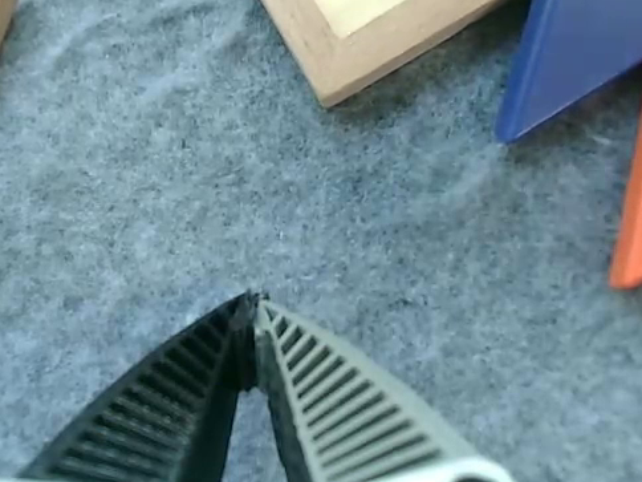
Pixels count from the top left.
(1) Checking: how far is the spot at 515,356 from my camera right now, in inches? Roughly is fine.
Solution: 5
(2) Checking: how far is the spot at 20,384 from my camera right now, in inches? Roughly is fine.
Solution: 6
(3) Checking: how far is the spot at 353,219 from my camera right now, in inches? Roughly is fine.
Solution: 5
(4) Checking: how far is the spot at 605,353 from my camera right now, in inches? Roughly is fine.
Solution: 5
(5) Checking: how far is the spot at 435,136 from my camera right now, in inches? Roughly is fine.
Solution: 5
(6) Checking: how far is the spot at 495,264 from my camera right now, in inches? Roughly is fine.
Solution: 5
